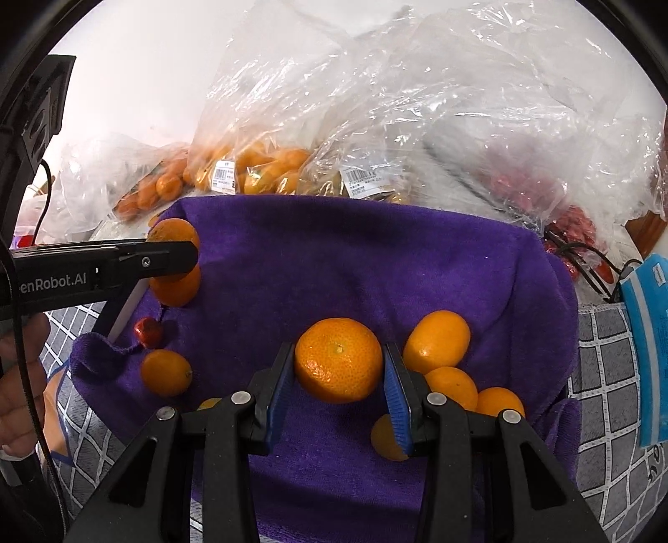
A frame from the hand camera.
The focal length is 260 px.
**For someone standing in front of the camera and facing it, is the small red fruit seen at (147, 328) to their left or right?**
Right

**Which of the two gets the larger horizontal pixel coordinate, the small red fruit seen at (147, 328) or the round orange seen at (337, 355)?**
The round orange

